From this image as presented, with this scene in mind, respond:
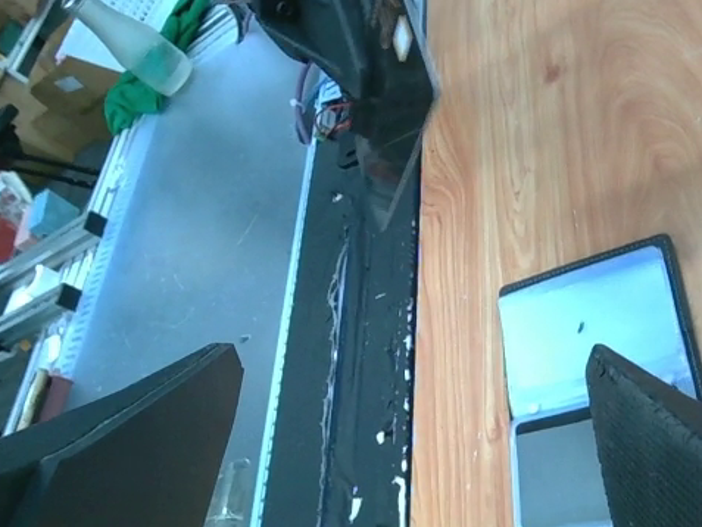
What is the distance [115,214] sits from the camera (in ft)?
2.87

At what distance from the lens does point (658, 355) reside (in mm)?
288

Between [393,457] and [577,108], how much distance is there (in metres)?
0.26

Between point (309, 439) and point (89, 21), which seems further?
point (89, 21)

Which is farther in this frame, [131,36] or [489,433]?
[131,36]

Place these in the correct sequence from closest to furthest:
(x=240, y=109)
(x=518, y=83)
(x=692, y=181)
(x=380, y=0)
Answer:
(x=380, y=0) → (x=692, y=181) → (x=518, y=83) → (x=240, y=109)

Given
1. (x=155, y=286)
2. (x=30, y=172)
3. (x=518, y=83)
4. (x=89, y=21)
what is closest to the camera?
(x=518, y=83)

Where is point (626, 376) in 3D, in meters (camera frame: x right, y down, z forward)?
(0.052, 0.021, 0.113)

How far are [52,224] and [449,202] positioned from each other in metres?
3.38

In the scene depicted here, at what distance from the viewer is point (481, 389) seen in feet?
1.18

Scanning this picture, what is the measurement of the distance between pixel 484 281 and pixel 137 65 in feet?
2.34

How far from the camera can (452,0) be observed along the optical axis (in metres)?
0.58

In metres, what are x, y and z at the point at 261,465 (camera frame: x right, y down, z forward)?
(-0.061, 0.142, 0.453)

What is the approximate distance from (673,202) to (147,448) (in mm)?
314

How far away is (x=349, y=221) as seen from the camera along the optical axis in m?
0.52

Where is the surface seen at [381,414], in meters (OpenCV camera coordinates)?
(0.021, 0.096, 0.404)

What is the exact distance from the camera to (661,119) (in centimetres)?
36.2

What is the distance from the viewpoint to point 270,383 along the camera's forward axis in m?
0.49

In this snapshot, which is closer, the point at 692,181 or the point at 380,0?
the point at 380,0

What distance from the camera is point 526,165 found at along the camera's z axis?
16.51 inches

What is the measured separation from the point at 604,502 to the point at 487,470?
0.244 ft

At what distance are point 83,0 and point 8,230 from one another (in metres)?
3.02

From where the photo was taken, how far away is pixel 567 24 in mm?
457
